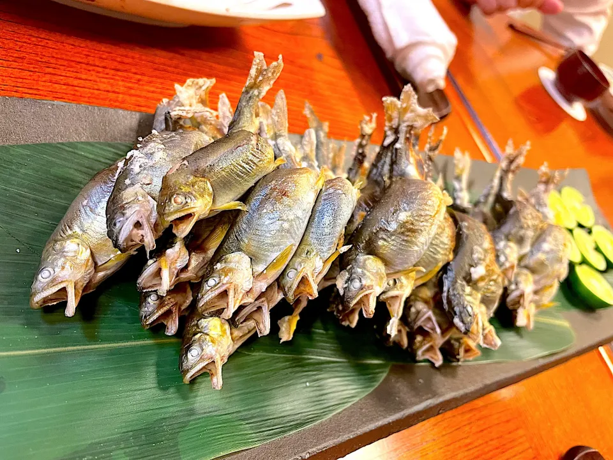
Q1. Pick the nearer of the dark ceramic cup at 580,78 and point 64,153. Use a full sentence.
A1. Weighing the dark ceramic cup at 580,78 against point 64,153 for camera distance, the nearer is point 64,153.

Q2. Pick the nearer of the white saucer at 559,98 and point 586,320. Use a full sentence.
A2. Weighing the white saucer at 559,98 against point 586,320 for camera distance, the nearer is point 586,320.

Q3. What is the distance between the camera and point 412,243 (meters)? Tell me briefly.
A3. The camera sees point 412,243 at a depth of 0.286 m.

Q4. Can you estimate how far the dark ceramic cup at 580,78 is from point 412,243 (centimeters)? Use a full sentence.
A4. Point 412,243 and the dark ceramic cup at 580,78 sit about 51.2 cm from each other.

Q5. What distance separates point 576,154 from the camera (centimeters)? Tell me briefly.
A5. The distance between the lens and point 576,154 is 66.5 cm.

